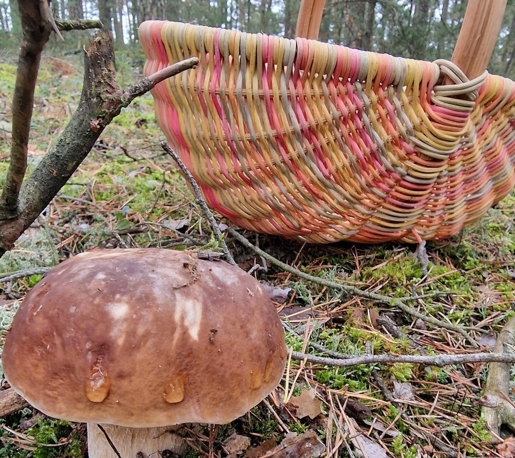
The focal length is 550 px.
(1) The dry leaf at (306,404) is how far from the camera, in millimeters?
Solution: Around 297 mm
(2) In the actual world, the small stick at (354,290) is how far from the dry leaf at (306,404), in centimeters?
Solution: Around 11.0 cm
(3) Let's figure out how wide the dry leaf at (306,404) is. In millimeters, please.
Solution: Around 18 mm
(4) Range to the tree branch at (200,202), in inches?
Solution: Around 13.3 in
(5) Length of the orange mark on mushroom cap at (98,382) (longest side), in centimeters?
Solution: Around 1.8 cm
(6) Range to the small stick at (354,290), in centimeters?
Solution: Around 38.5 cm
